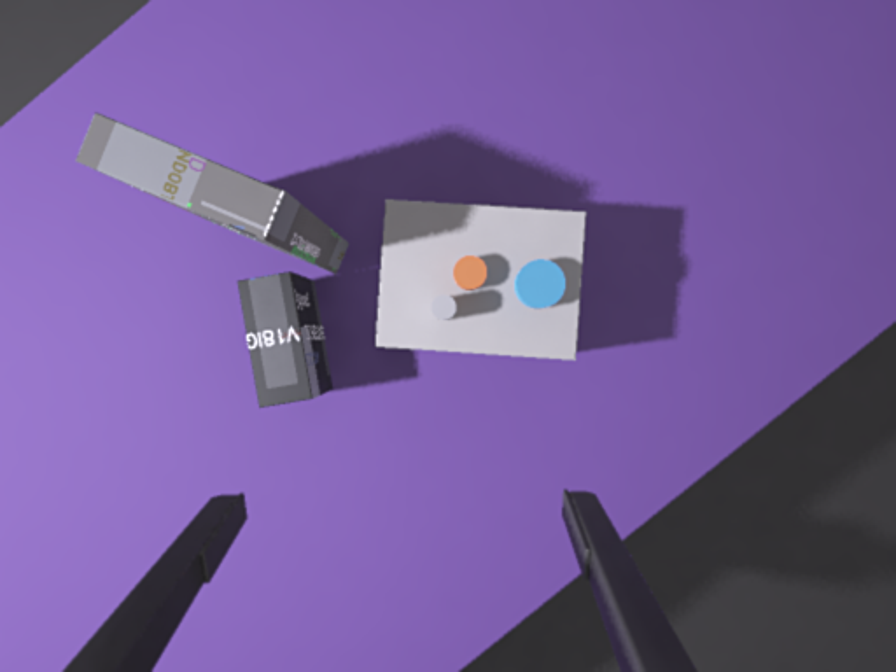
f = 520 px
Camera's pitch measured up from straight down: 1 degree
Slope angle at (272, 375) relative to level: 0 degrees
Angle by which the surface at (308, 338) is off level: 89 degrees
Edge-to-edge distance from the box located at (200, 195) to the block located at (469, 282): 0.04 metres
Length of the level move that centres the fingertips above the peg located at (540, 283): 0.09 metres
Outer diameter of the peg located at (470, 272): 0.02 metres
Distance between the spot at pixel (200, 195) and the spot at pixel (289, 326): 0.11 metres
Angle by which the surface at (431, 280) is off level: 0 degrees
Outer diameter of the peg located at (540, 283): 0.03 metres
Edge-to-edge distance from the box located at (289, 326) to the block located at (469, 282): 0.05 metres
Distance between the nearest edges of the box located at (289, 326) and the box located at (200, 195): 0.01 metres
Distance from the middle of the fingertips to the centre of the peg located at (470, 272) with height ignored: 0.08 metres
